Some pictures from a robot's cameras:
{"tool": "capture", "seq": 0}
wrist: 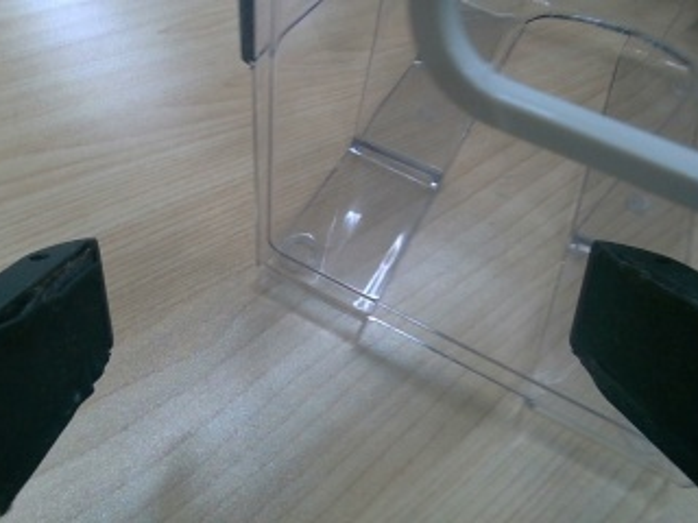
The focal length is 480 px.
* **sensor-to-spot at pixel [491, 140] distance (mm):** 226
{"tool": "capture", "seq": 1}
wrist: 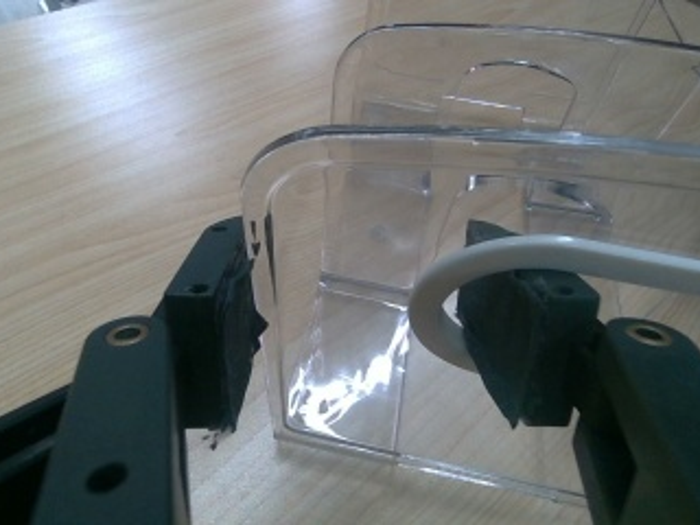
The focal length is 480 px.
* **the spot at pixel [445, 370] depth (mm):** 203
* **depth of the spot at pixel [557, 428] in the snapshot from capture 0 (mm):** 153
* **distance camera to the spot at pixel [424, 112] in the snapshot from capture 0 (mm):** 231
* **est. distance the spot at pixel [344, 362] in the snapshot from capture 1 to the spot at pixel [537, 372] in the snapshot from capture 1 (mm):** 127
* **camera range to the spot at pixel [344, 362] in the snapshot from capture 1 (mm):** 201
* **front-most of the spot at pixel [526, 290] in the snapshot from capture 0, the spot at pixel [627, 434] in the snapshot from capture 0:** spot at pixel [627, 434] in the snapshot from capture 0
